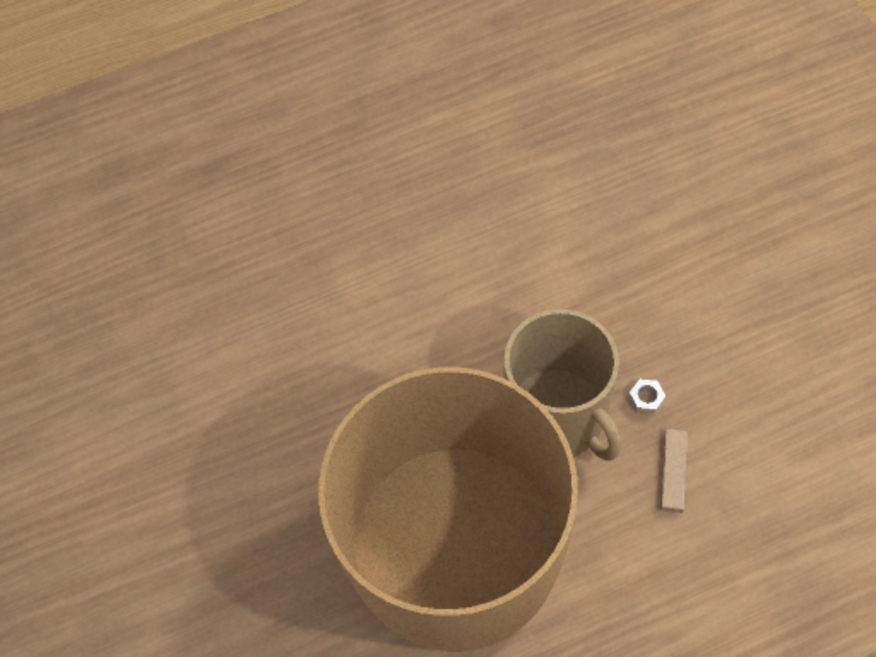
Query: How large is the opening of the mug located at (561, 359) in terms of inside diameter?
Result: 0.080 metres
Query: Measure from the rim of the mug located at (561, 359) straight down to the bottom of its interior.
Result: 0.104 metres
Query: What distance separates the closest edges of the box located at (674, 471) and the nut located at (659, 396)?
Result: 0.018 metres
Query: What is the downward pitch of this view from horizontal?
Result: 64°
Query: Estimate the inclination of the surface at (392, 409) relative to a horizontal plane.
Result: 89°
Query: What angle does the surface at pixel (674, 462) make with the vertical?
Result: 90°
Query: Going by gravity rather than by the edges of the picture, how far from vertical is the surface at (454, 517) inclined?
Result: 90°
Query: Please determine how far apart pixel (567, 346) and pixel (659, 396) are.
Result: 0.090 metres
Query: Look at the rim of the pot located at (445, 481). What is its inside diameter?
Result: 0.171 metres
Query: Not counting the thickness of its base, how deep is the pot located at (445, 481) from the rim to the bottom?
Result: 0.148 metres
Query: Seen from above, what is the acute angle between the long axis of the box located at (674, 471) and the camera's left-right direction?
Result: 82°
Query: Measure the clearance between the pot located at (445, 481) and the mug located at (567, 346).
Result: 0.010 metres
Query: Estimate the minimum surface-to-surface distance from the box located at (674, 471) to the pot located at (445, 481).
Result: 0.083 metres
